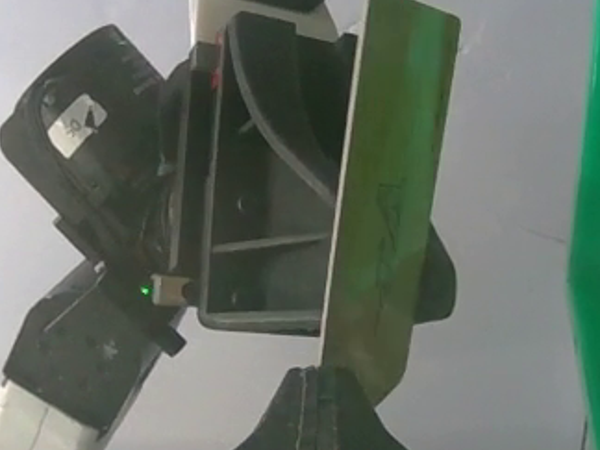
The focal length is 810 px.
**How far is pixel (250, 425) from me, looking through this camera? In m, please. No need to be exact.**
0.79 m

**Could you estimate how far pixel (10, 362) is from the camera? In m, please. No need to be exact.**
0.37 m

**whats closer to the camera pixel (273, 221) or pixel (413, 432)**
pixel (273, 221)

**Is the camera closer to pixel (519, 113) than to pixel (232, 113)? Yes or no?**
no

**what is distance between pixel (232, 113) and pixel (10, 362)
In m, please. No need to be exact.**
0.19 m

